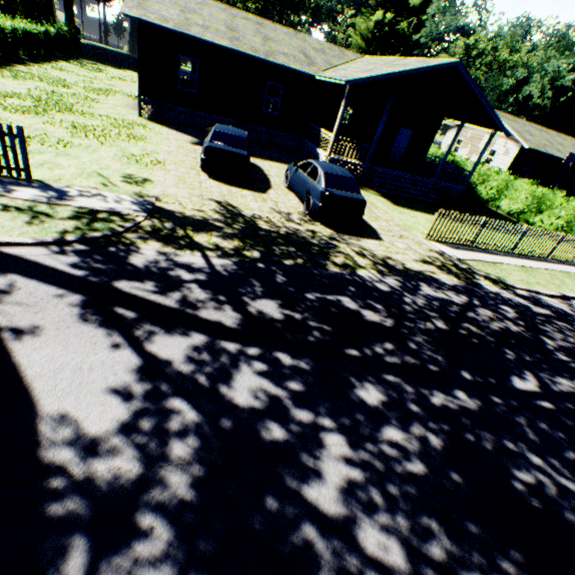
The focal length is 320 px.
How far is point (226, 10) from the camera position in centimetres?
2059

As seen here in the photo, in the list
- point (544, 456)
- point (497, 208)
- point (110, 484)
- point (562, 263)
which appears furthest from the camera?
point (497, 208)

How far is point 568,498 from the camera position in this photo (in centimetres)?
447

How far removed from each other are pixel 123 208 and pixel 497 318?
10295 mm

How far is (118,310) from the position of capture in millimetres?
5248

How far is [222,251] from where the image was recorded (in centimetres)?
783

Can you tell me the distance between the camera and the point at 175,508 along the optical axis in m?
3.12

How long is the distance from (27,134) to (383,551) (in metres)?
15.4

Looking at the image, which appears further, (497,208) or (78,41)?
(78,41)

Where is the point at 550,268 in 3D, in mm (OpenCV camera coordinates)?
(11321, -775, 14052)

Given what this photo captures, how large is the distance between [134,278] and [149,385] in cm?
258

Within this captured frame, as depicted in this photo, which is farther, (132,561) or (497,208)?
(497,208)

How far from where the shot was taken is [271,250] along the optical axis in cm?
854

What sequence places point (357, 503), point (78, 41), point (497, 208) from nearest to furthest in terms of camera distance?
point (357, 503)
point (497, 208)
point (78, 41)

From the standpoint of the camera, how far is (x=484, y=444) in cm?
490

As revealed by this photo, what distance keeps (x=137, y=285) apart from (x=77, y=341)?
1617 mm

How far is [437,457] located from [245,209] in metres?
8.76

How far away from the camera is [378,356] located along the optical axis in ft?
19.8

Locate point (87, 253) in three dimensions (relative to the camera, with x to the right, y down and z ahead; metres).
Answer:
(-3.98, -0.66, 6.34)

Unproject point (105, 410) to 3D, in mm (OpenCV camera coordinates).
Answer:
(-2192, 1481, 3769)

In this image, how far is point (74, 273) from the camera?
5.72m

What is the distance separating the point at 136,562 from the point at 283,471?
1656 mm
